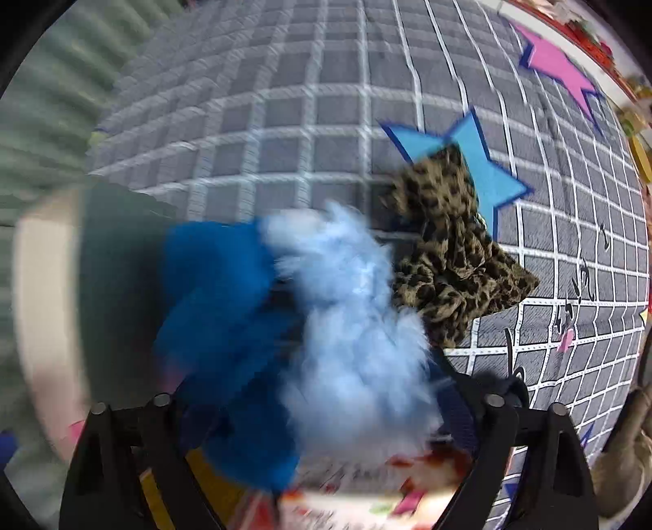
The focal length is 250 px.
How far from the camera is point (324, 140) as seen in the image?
0.524 ft

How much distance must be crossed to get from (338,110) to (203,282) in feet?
0.494

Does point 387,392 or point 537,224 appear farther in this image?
point 537,224

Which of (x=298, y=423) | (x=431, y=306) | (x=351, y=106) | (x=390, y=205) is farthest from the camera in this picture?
(x=351, y=106)

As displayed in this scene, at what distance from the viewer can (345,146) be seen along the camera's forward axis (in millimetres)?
159

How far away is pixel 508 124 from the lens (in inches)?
5.77

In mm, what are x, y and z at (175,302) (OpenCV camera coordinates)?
(-82, 13, 116)

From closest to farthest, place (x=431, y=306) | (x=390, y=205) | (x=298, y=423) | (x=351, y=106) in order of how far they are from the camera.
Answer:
(x=298, y=423), (x=431, y=306), (x=390, y=205), (x=351, y=106)

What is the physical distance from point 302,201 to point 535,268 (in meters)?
0.188

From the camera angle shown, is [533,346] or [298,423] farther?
[533,346]

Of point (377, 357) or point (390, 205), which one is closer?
point (377, 357)

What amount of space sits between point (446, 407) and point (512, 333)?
128 millimetres

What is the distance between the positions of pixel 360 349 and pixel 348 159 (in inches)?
5.11

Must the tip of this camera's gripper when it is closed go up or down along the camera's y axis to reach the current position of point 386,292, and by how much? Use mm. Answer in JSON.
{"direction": "up", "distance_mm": 31}

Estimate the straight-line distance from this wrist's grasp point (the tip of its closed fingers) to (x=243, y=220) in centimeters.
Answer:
10.4

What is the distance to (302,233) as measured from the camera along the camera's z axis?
0.363ft

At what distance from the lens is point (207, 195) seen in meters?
0.167

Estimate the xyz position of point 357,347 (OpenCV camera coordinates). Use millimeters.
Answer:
(10, 24, 86)

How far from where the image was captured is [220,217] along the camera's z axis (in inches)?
6.55

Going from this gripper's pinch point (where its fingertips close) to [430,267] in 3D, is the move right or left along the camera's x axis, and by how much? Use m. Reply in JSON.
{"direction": "right", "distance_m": 0.046}

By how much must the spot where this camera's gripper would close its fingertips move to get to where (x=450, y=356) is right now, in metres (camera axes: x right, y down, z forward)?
(0.085, 0.018, 0.026)

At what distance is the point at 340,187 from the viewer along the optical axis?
0.161 m

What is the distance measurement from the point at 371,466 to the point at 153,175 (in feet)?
0.954

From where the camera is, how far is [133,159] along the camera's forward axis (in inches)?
6.78

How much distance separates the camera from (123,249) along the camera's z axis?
0.388 feet

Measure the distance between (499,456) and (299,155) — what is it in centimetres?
19.1

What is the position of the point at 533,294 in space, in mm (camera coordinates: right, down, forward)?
(163, 13, 150)
